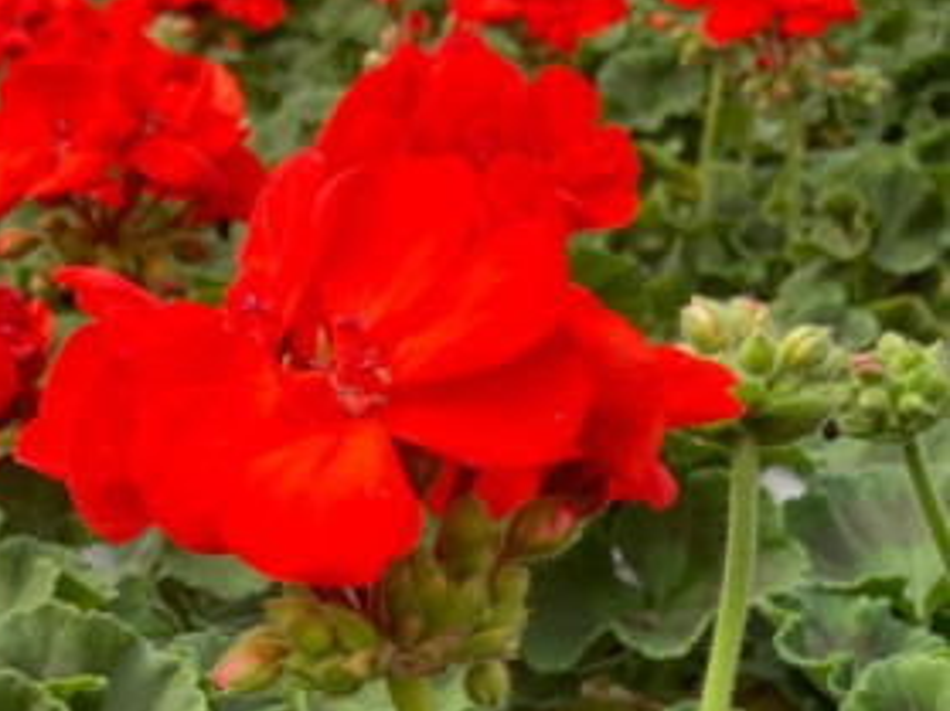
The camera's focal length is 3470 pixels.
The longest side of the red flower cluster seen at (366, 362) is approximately 9.3 cm.
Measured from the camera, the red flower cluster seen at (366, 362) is 45.6 cm away.
